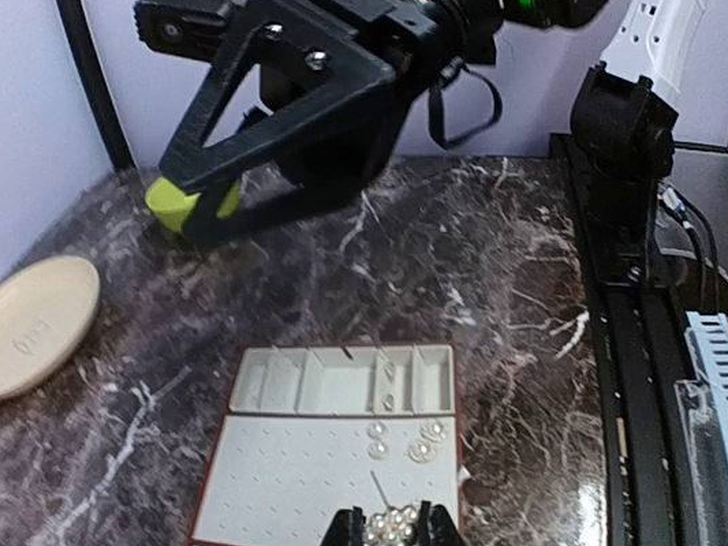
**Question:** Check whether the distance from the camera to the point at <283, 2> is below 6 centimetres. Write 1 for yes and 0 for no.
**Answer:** 0

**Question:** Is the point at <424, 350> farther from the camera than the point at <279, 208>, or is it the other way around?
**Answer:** the point at <424, 350>

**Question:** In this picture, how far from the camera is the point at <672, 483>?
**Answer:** about 22.6 centimetres

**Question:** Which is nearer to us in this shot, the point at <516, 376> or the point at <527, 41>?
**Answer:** the point at <516, 376>

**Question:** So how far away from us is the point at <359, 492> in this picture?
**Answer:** about 24.0 centimetres

